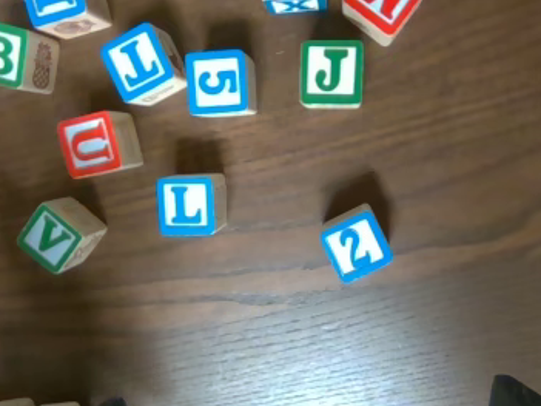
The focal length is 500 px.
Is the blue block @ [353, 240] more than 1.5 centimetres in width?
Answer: yes
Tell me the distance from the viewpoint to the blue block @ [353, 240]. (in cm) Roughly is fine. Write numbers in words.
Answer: twenty-six centimetres
